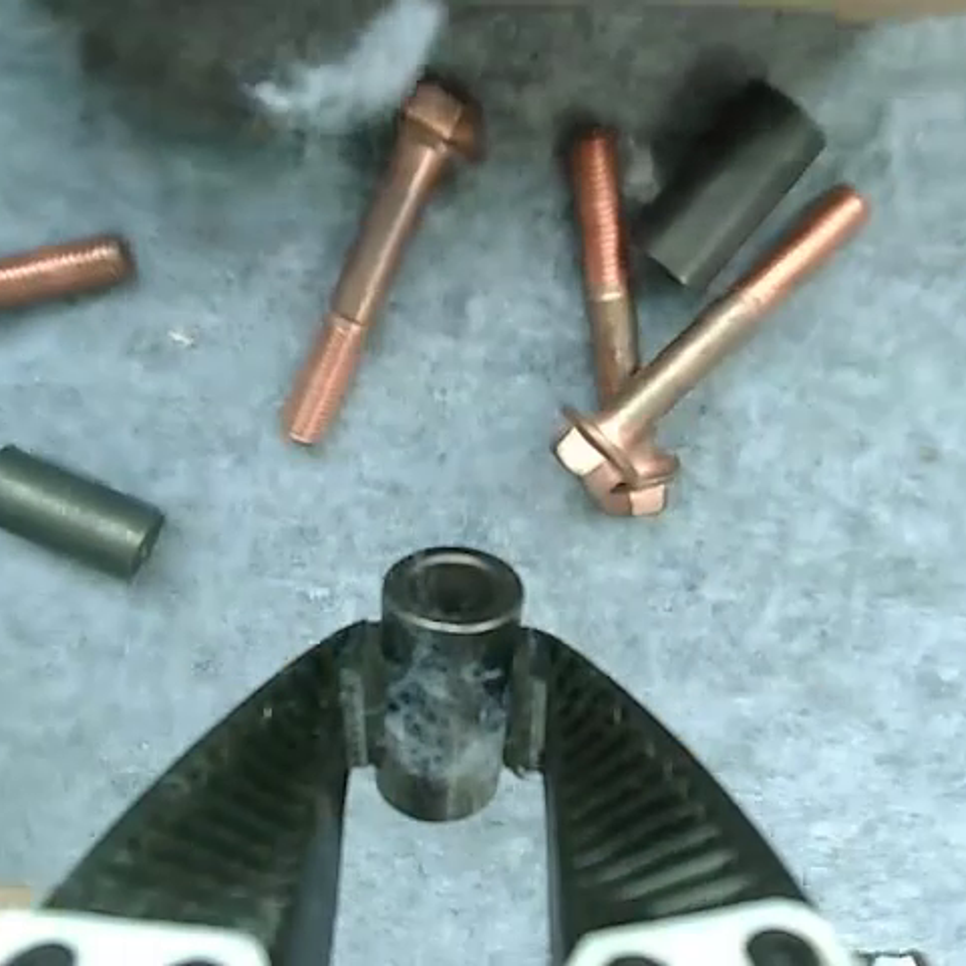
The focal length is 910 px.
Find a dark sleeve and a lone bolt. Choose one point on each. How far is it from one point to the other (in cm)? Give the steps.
Dark sleeve: at (451, 695), depth ≈ 10.9 cm
Lone bolt: at (377, 250), depth ≈ 17.0 cm
Difference across the image ≈ 7.1 cm
Depth difference = 17.0 - 10.9 = 6.1 cm
Distance = sqrt(difference across the image^2 + depth difference^2) = sqrt(7.1^2 + 6.1^2) = 9.4 cm
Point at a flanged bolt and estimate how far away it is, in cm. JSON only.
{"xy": [713, 353], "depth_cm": 16.9}
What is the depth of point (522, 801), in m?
0.234
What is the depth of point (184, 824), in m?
0.087
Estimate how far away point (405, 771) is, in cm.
11.5
